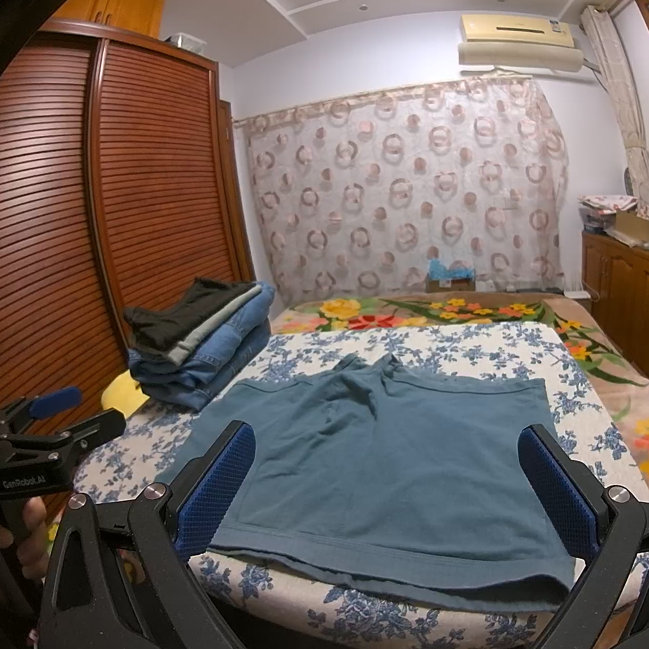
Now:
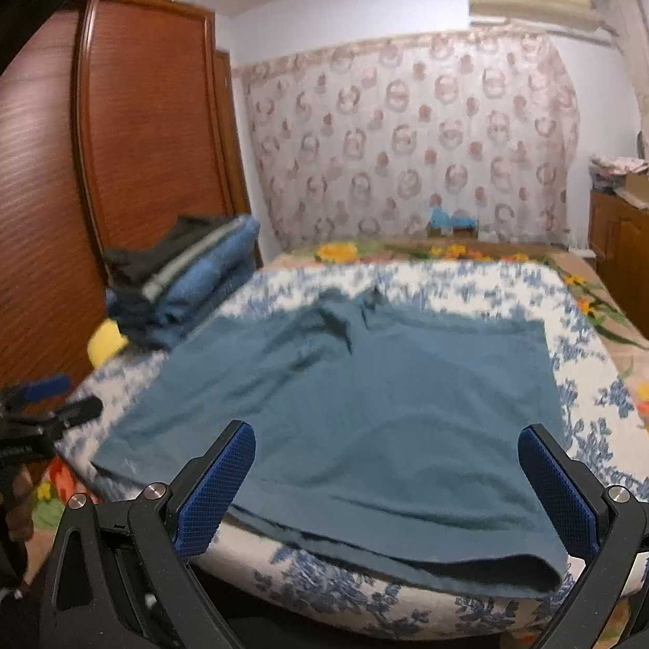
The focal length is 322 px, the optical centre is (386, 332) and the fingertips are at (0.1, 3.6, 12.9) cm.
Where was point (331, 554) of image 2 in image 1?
[378, 590]
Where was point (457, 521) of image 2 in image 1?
[481, 556]
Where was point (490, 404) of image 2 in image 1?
[502, 458]
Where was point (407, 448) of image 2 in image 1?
[434, 500]
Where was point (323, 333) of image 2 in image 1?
[347, 399]
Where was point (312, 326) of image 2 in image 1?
[336, 393]
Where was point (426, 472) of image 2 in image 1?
[453, 519]
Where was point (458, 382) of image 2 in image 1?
[472, 440]
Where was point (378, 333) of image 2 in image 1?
[399, 399]
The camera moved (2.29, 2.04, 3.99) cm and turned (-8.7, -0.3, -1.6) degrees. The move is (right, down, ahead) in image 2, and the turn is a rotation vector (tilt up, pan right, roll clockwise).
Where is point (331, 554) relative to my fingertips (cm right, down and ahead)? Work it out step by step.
In image 1: (378, 590)
Lens distortion: too large to triangulate
Depth ≈ 14.9 cm
Right of the camera ≈ -3.2 cm
Down from the camera ≈ 12.6 cm
From the fingertips = (right, down, depth) − fingertips = (-3.2, 12.6, 14.9) − (0.1, 3.6, 12.9) = (-3.3, 9.0, 2.0) cm
Between the fingers? no
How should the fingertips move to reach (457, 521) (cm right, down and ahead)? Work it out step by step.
In image 1: (481, 556)
Lens distortion: too large to triangulate
Depth ≈ 16.0 cm
Right of the camera ≈ 4.1 cm
Down from the camera ≈ 11.0 cm
From the fingertips = (right, down, depth) − fingertips = (4.1, 11.0, 16.0) − (0.1, 3.6, 12.9) = (4.0, 7.4, 3.1) cm
Between the fingers? no
